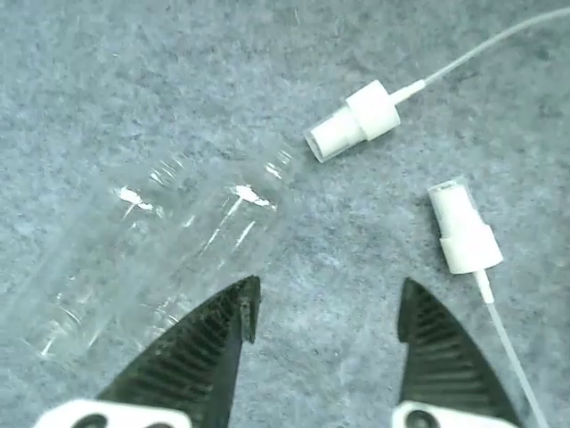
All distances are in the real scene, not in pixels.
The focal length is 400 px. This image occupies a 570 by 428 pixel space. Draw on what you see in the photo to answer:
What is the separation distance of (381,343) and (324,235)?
0.061m

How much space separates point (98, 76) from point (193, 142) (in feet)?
0.204

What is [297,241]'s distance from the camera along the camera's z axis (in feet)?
0.668

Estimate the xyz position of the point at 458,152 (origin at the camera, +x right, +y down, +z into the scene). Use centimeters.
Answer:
(7.8, -3.0, 19.4)

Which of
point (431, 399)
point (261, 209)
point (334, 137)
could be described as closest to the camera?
point (431, 399)

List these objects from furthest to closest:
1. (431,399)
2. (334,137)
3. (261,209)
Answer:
(261,209) → (334,137) → (431,399)

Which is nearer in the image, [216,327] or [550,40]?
[216,327]

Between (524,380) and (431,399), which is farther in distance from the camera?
(524,380)

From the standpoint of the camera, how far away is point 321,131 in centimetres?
18.6

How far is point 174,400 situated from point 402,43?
18.3cm

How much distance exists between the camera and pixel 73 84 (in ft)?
0.701

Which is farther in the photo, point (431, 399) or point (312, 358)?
point (312, 358)

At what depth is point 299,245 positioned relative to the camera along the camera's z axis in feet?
0.669

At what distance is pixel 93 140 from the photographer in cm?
21.4

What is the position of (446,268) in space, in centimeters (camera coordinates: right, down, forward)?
(7.4, 2.7, 19.6)

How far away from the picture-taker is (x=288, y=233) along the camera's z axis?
0.204 m

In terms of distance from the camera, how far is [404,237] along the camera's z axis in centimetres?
19.8

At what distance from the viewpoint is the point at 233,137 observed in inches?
8.09

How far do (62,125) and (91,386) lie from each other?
0.142m

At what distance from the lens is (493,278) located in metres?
0.194

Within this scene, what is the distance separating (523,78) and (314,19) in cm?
10.3

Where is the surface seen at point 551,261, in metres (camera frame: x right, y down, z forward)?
(0.121, 0.022, 0.191)

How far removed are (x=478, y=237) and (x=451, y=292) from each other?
0.035m
